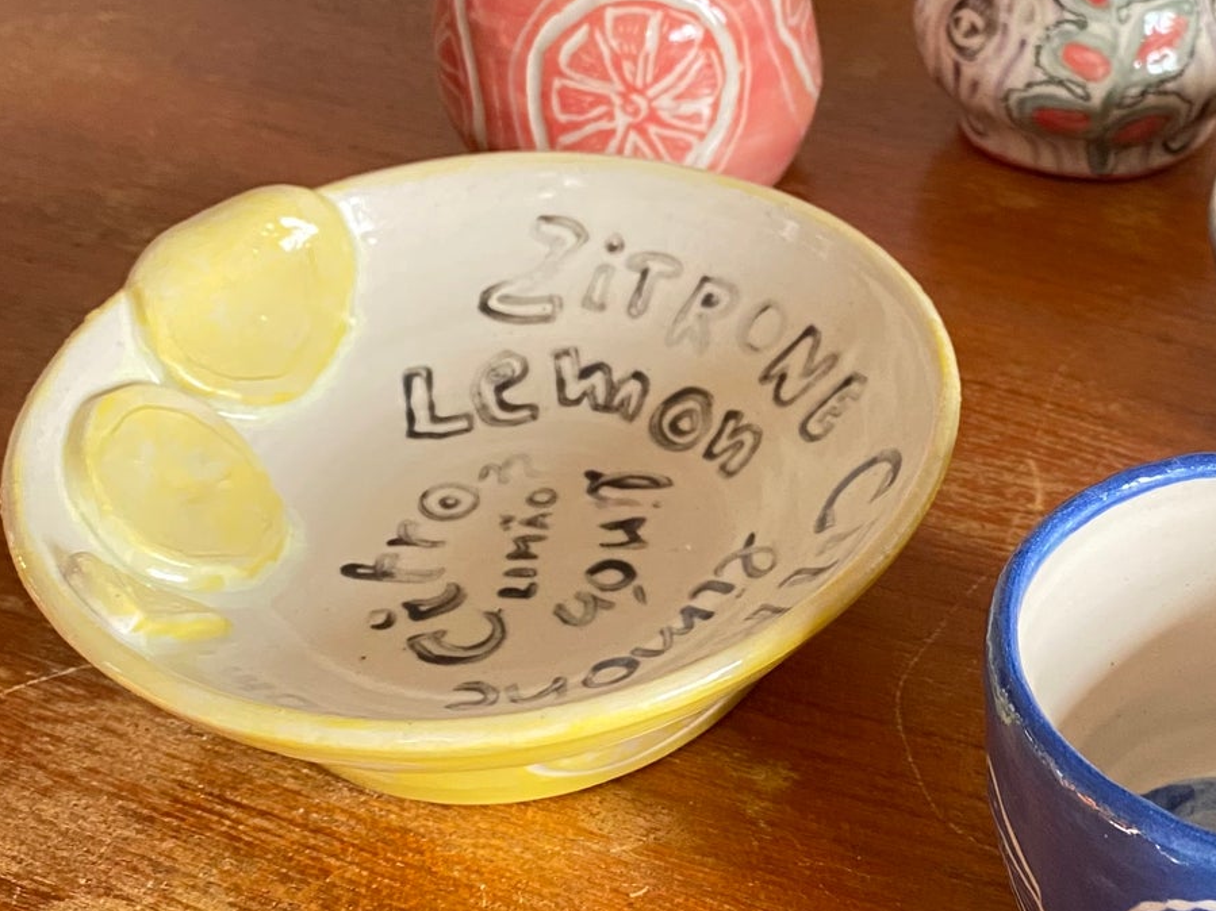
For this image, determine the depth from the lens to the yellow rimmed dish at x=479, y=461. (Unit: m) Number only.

0.489

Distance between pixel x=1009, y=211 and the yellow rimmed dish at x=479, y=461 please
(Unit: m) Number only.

0.132

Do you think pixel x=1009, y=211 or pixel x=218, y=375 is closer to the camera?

pixel x=218, y=375

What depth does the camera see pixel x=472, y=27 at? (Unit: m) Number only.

0.516

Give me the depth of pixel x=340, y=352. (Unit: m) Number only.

0.493

